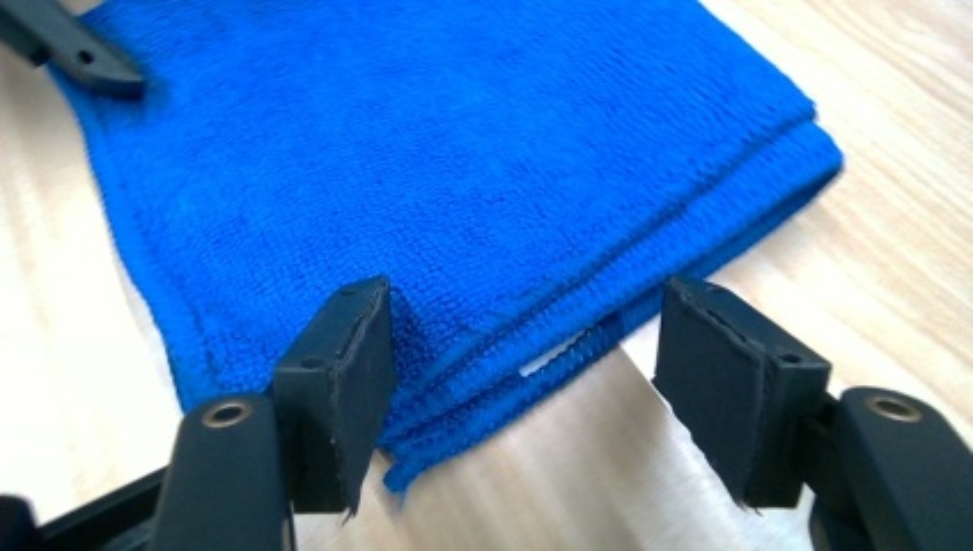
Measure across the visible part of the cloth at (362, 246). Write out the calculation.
Actual span: about 15.2 cm
Endpoints: (118, 246), (749, 246)
Span in pixels = 749 - 118 = 631 px
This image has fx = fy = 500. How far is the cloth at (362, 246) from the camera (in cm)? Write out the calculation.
Depth = focal length * actual span / span in pixels = 500 * 15.2 / 631 = 12.0 cm
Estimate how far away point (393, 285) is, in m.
0.10
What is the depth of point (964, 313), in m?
0.12
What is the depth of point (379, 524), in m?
0.10
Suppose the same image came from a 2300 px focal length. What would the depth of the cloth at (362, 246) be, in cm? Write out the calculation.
Depth = focal length * actual span / span in pixels = 2300 * 15.2 / 631 = 55.4 cm
